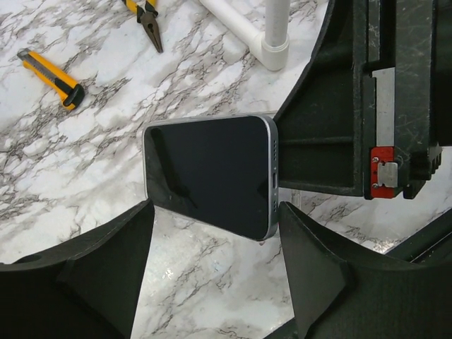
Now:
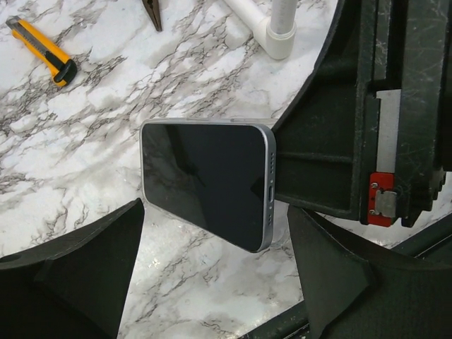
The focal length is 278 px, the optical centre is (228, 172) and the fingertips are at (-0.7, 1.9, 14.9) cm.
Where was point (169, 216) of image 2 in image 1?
[179, 226]
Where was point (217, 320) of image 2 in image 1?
[233, 327]
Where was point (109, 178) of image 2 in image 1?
[119, 193]
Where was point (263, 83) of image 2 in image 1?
[262, 94]
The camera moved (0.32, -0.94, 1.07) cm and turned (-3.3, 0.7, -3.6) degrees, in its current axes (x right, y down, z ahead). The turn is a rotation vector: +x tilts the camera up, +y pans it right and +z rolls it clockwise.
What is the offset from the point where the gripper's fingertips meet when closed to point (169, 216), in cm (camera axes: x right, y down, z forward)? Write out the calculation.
Match in image 1: (179, 226)
Lens distortion: small, but the point shifts too little to triangulate reliably
Estimated depth ~ 32.5 cm
Right of the camera = (x - centre x) * depth / focal length = (169 - 228) * 32.5 / 278 = -6.9 cm
Down from the camera = (y - centre y) * depth / focal length = (216 - 172) * 32.5 / 278 = 5.1 cm
Offset = (right, down, depth) - fingertips = (-6.9, 5.1, 32.5) - (-0.7, 1.9, 14.9) = (-6.2, 3.2, 17.6) cm
Would closing now pinch that exact spot? no
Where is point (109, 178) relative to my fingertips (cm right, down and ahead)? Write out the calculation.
Match in image 1: (119, 193)
Lens distortion: small
With the camera's turn undone = (119, 193) rotated by (3.3, -0.7, 3.6) degrees = (115, 170)
Shift in y = 170 - 178 = -8 px, too small to triangulate
Estimated depth ~ 34.4 cm
Right of the camera ~ -14.9 cm
Down from the camera ~ 0.7 cm
Offset = (right, down, depth) - fingertips = (-14.9, 0.7, 34.4) - (-0.7, 1.9, 14.9) = (-14.2, -1.2, 19.5) cm
Would closing now pinch that exact spot? no
